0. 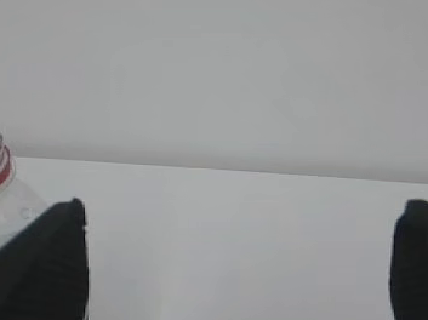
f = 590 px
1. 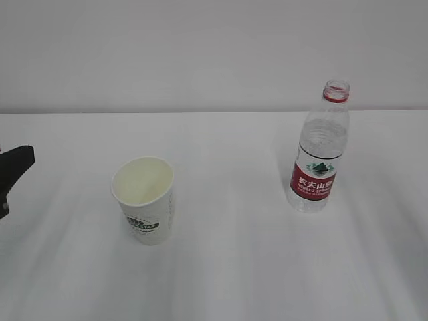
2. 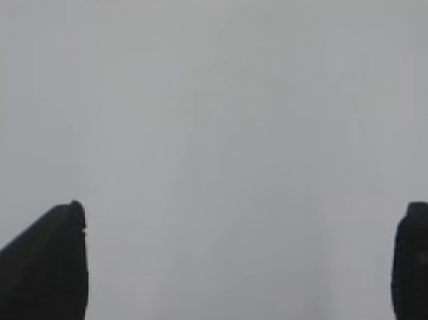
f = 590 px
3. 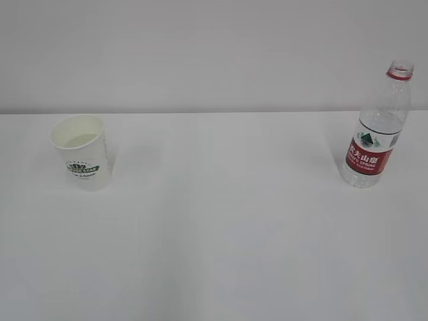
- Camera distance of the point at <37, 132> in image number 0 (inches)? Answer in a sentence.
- I'd say 22.8 in.
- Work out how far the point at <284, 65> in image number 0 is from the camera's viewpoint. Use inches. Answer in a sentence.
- The camera is 19.2 in from the point at <284, 65> in image number 0.
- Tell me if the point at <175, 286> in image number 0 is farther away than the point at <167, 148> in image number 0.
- no
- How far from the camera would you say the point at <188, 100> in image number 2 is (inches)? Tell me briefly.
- About 16.6 in from the camera.
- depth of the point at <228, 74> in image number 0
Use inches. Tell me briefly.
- Maybe 19.7 in.
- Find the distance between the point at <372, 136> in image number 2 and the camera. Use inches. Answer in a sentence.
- It's roughly 15.8 in from the lens.
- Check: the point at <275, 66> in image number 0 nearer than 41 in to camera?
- yes
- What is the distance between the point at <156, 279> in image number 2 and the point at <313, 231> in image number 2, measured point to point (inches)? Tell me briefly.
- Estimated: 3.9 in.
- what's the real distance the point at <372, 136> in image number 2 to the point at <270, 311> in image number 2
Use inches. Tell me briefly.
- Around 5.5 in, point to point.
